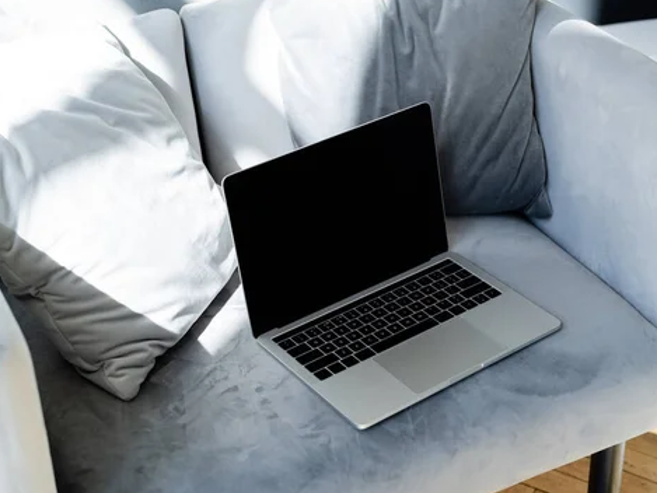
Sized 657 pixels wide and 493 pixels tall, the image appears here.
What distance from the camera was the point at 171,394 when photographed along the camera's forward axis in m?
1.24

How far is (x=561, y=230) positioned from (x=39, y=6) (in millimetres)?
806

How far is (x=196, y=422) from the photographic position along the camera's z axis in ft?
3.91

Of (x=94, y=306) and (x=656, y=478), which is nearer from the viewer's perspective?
(x=94, y=306)

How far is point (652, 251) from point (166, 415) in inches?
25.2

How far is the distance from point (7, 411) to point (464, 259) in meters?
0.69

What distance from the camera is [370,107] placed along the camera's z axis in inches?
56.0

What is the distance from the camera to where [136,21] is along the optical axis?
1.45 m

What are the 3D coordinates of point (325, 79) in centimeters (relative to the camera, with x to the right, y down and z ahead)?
(0, -23, 143)

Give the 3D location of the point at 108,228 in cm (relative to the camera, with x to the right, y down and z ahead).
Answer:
(-26, -2, 123)

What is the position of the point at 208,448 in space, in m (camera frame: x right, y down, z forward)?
(-0.14, 0.23, 1.16)

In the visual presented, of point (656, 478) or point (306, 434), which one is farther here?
point (656, 478)

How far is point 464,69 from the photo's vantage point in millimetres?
1429

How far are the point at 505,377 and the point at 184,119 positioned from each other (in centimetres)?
58

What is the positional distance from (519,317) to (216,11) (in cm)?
62

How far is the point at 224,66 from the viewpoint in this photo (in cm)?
149

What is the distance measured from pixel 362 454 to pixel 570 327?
33 centimetres

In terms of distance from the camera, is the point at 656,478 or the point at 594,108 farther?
the point at 656,478

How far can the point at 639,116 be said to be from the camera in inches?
50.4

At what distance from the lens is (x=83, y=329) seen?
1.22 metres

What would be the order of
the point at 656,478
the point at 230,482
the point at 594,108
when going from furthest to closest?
1. the point at 656,478
2. the point at 594,108
3. the point at 230,482

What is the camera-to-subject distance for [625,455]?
1.65 metres

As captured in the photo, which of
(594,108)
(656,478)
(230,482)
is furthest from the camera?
(656,478)
